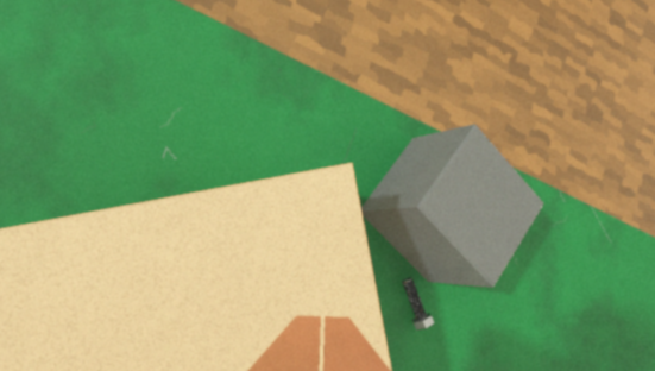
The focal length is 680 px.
Q1. Estimate the true distance between the box at x=86, y=321 and point x=340, y=32. In mm, please. Roughly is fine.
A1. 1282

Q2. Depth of the block at x=453, y=207 from the viewer? In mm, please. Roughly is fine.
A2. 295

Q3. quick q: the bolt at x=416, y=306 farther from cam than the box at x=86, y=321?
A3. Yep

Q4. What distance is point x=340, y=32 from the camera at? In mm, please. Roughly is fine.
A4. 1424

Q5. is point x=577, y=95 closer than 1000mm to the camera
A5. Nope

